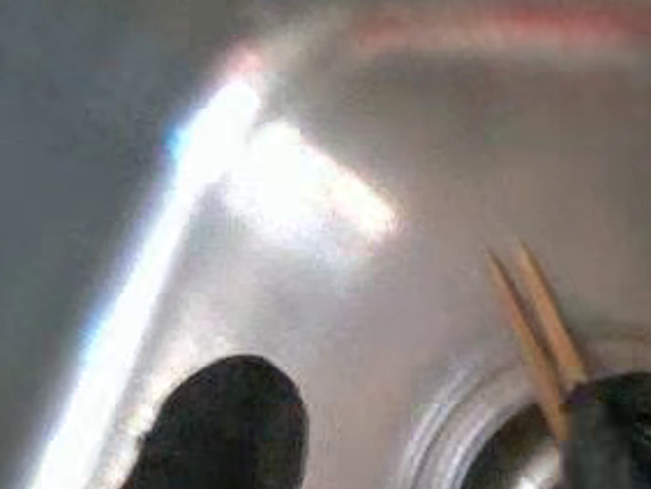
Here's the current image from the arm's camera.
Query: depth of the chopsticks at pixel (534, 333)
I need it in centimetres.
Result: 26.6 cm
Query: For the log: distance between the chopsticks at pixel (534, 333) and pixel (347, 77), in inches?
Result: 4.7 in
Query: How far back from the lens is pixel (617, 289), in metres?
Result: 0.259 m
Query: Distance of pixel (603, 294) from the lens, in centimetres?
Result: 26.0 cm
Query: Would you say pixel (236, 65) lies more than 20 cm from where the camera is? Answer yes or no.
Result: Yes
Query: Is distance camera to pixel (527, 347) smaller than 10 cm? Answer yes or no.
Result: No
